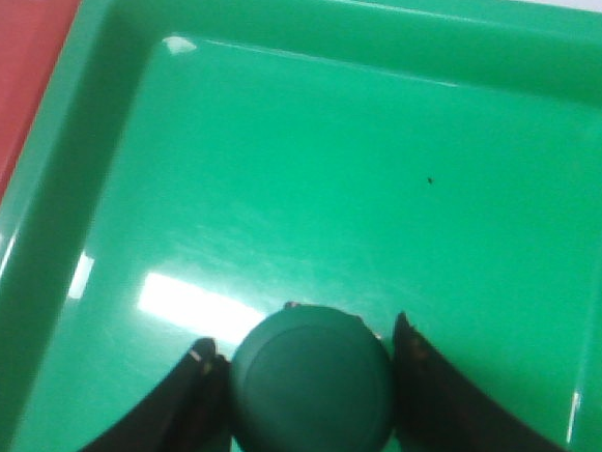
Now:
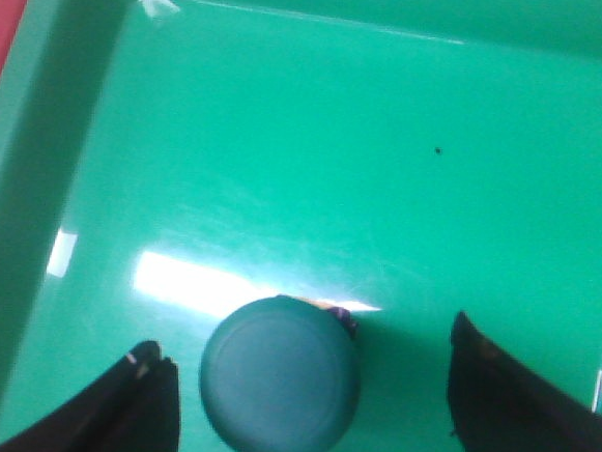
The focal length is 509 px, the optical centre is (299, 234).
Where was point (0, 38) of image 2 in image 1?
[38, 72]
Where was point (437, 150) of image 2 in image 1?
[430, 181]
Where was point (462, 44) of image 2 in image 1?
[453, 86]
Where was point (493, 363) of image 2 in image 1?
on the gripper
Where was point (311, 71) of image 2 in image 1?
[317, 106]
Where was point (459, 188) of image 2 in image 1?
[449, 214]
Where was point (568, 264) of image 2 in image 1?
[546, 285]
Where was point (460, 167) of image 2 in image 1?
[450, 196]
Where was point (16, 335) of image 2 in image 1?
[42, 341]
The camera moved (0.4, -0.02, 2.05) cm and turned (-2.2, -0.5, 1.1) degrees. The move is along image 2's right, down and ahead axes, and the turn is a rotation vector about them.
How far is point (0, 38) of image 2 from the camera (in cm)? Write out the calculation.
Match in image 1: (38, 72)
Lens distortion: small
Corrected for the turn = (38, 72) rotated by (2.2, 0.5, -1.1) degrees = (37, 56)
Shift in x = 37 − 0 = 37 px
Pixels from centre = 37 − 299 = -262 px
Depth = (focal length × move right − pixels from centre × move ahead) ÷ shift = (509 × 0.4 − (-262) × 2.05) ÷ 37 = (203.6 − (-537.1)) ÷ 37 = 740.7 ÷ 37 = 20.0 cm
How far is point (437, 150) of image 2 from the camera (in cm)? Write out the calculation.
Match in image 1: (430, 181)
Lens distortion: small
Corrected for the turn = (430, 181) rotated by (2.2, 0.5, -1.1) degrees = (434, 158)
Shift in y = 158 − 150 = 8 px, too small to triangulate
Depth ≈ 20.3 cm
